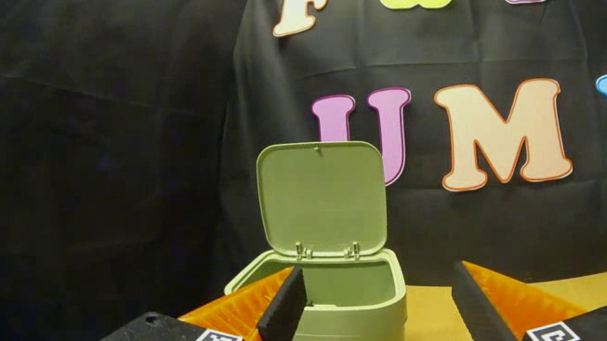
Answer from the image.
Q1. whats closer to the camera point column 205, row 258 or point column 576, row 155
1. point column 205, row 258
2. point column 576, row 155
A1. 2

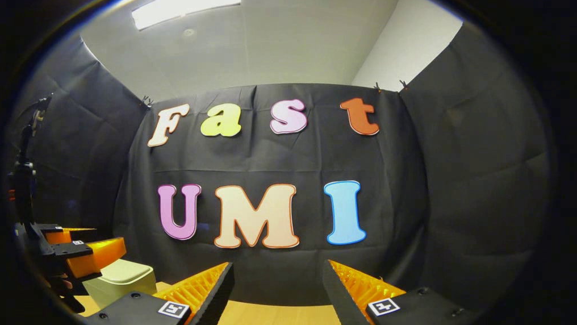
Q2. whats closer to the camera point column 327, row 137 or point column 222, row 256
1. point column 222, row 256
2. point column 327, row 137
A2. 1

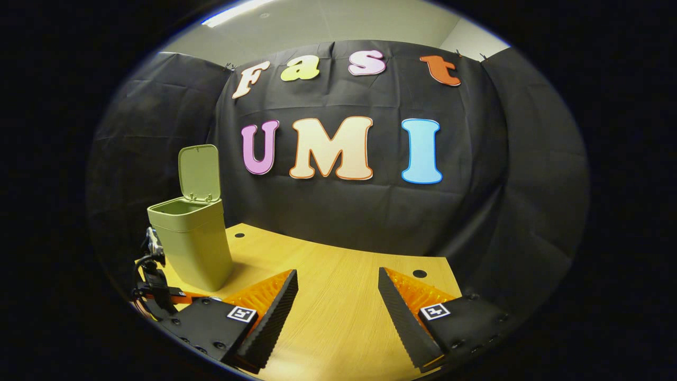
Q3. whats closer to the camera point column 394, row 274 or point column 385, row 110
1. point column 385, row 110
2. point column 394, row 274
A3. 2

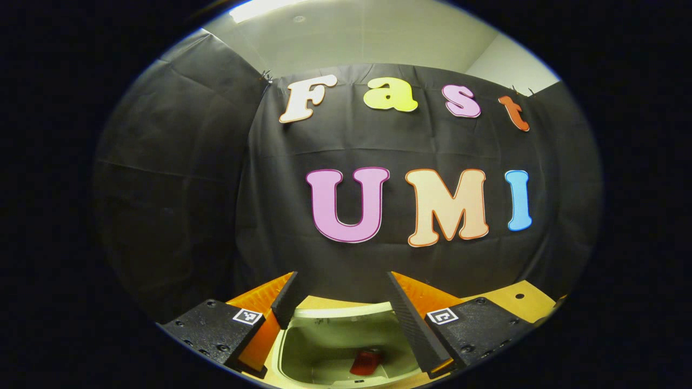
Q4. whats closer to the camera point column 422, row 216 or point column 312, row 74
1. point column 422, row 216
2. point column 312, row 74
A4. 1

